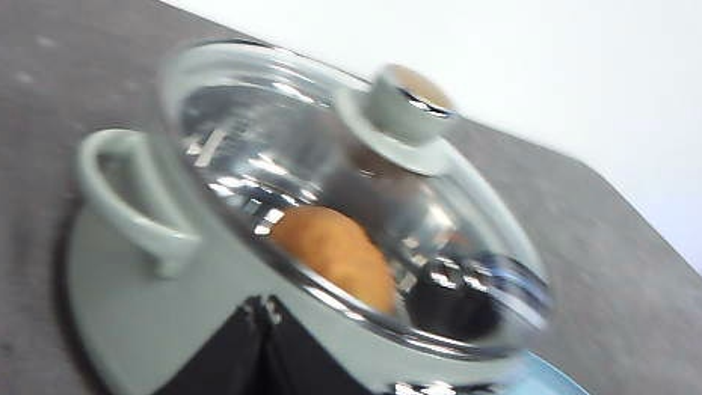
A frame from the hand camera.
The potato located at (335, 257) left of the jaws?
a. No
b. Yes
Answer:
a.
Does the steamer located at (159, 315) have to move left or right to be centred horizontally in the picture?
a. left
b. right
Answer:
b.
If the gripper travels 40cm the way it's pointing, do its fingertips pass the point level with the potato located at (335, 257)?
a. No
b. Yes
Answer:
b.
